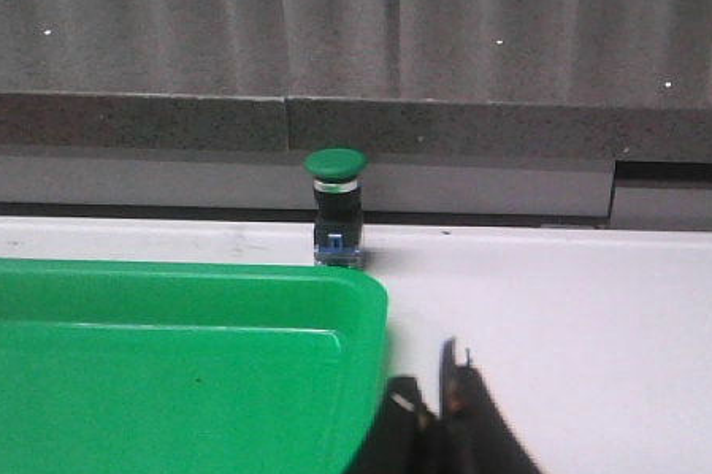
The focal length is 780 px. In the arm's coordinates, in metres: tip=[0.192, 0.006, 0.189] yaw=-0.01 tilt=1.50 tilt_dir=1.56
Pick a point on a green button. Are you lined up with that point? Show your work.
Green button: pixel (333, 165)
Going straight down, the gripper lands: below the image
Gap right in the image ≈ -0.060 m
Gap up in the image ≈ 0.342 m
Image right, in the arm's axes = (cos(yaw), sin(yaw)) = (cos(-0.01), sin(-0.01)) = (1.000, -0.010)
Image up, in the arm's axes = (-sin(yaw), cos(yaw)) = (0.010, 1.000)
Move = gap right × image right + gap up × image up = -0.060 × (1.000, -0.010) + 0.342 × (0.010, 1.000) = (-0.057, 0.343) m
New position = tip + move = (0.192, 0.006) + (-0.057, 0.343) = (0.135, 0.349) m
Length of the move = √((-0.057)² + 0.343²) = 0.348 m
Lined up (within 0.02 m)? 0.348 ≥ 0.02, so no
